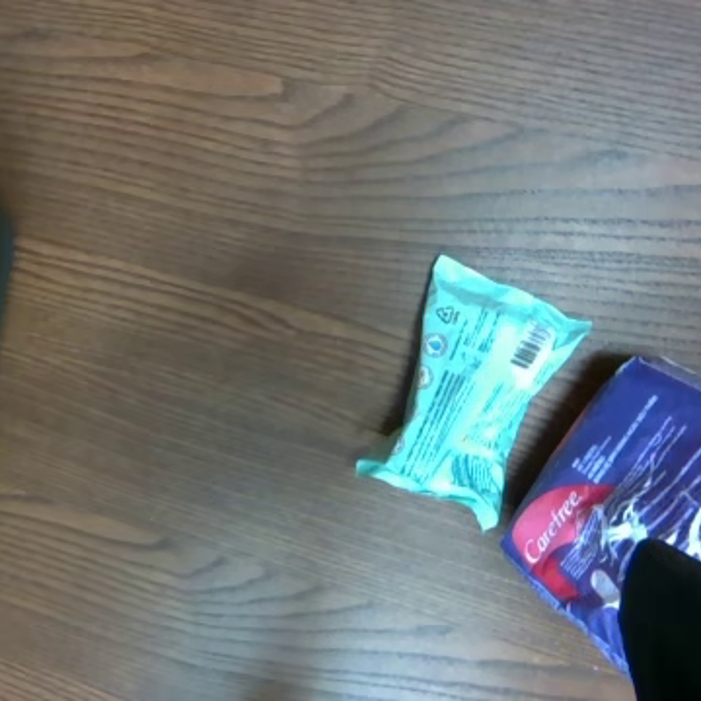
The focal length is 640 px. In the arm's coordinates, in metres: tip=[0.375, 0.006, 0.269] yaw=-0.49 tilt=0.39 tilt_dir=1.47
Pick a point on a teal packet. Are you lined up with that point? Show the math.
Teal packet: pixel (501, 339)
Where the gripper would land: (349, 365)
Error right in the picture ≈ 0.079 m
Error up in the picture ≈ 0.018 m
Picture right, in the arm's axes = (cos(yaw), sin(yaw)) = (cos(-0.49), sin(-0.49)) = (0.882, -0.471)
Picture up, in the arm's axes = (-sin(yaw), cos(yaw)) = (0.471, 0.882)
Move = error right * picture right + error up * picture up = 0.079 * (0.882, -0.471) + 0.018 * (0.471, 0.882) = (0.078, -0.021) m
Target = tip + move = (0.375, 0.006) + (0.078, -0.021) = (0.453, -0.015) m
Length of the move = sqrt(0.078^2 + (-0.021)^2) = 0.081 m
Lined up (within 0.02 m)? 0.081 >= 0.02, so no
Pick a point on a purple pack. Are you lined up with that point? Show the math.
Purple pack: pixel (688, 468)
Where the gripper would land: (349, 365)
Error right in the picture ≈ 0.148 m
Error up in the picture ≈ -0.031 m
Picture right, in the arm's axes = (cos(yaw), sin(yaw)) = (cos(-0.49), sin(-0.49)) = (0.882, -0.471)
Picture up, in the arm's axes = (-sin(yaw), cos(yaw)) = (0.471, 0.882)
Move = error right * picture right + error up * picture up = 0.148 * (0.882, -0.471) + (-0.031) * (0.471, 0.882) = (0.116, -0.097) m
Target = tip + move = (0.375, 0.006) + (0.116, -0.097) = (0.491, -0.091) m
Length of the move = sqrt(0.116^2 + (-0.097)^2) = 0.151 m
Lined up (within 0.02 m)? 0.151 >= 0.02, so no
